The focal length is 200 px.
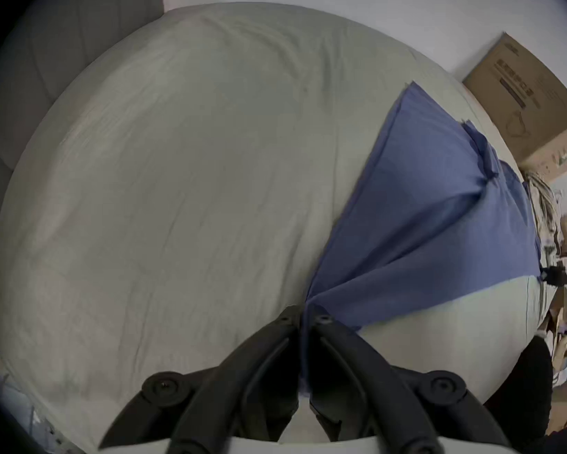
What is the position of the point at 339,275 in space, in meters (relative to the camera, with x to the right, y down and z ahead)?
(0.038, 0.034, 0.130)

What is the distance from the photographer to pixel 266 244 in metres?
0.12

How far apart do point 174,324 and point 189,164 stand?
0.369 ft

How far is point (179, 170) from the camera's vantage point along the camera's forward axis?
133mm

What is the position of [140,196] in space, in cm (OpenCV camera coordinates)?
(-10.7, -2.2, 12.2)

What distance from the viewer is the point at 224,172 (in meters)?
0.14

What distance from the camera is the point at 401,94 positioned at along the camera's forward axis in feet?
0.77

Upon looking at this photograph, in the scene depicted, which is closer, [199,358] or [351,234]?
[199,358]

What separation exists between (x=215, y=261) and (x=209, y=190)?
0.05m

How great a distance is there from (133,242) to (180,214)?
0.132 feet

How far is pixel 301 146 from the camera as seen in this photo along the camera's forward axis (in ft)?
0.51

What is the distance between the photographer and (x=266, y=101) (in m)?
0.17

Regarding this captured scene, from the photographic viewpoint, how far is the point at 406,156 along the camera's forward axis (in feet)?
0.60

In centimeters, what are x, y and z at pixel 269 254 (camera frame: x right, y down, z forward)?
(-0.9, 1.7, 12.3)

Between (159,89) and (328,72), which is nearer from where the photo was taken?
(159,89)

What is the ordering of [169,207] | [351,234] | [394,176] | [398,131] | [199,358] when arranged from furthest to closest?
1. [398,131]
2. [394,176]
3. [351,234]
4. [169,207]
5. [199,358]

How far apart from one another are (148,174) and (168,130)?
1.87 inches

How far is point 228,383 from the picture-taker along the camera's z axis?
0.05 m

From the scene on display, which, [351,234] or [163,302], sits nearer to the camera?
[163,302]

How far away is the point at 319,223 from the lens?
0.445ft

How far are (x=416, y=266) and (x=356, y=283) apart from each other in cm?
6.3

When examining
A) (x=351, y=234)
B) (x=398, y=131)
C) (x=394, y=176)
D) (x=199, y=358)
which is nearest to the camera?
(x=199, y=358)
